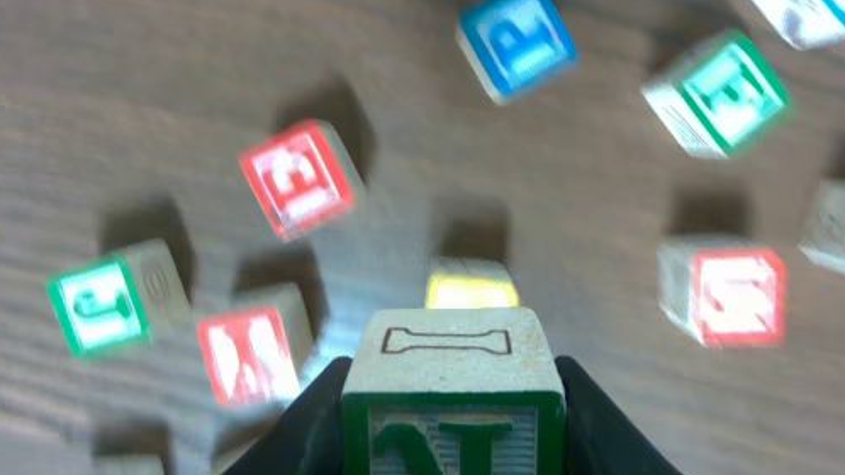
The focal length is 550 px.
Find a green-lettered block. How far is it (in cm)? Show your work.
Pixel: (716, 97)
Endpoints: (671, 133), (766, 62)
Span in the image = sqrt((766 - 671)^2 + (133 - 62)^2) = 119 px
True span ≈ 4.0 cm
Distance = focal length * true span / span in the image = 550 * 4.0 / 119 = 18.5 cm
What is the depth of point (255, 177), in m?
0.186
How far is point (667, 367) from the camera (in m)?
0.225
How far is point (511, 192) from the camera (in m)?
0.218
